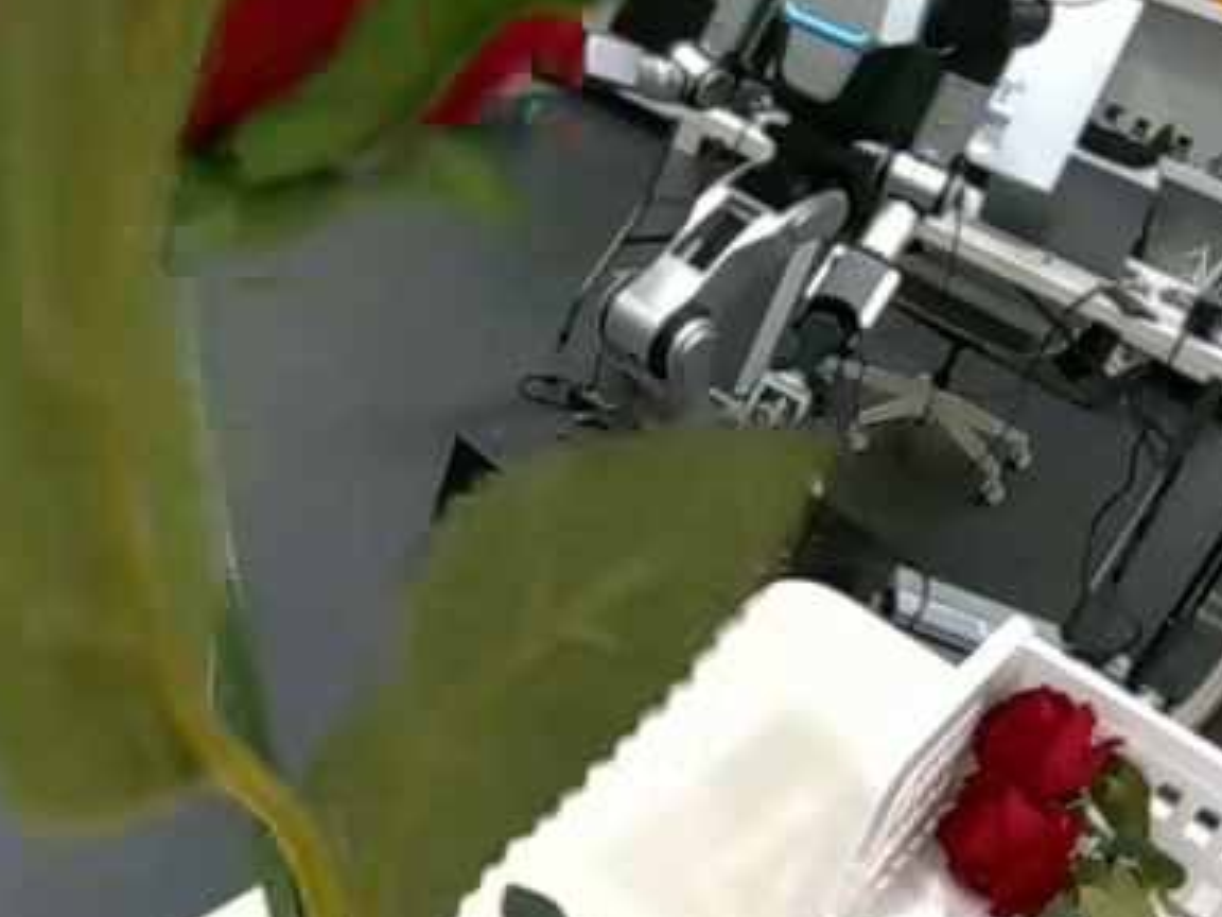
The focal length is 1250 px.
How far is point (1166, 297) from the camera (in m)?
2.761
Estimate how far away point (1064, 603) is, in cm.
298.8
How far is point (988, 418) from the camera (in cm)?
368.5
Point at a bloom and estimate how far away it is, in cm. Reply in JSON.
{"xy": [1045, 746], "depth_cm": 71.7}
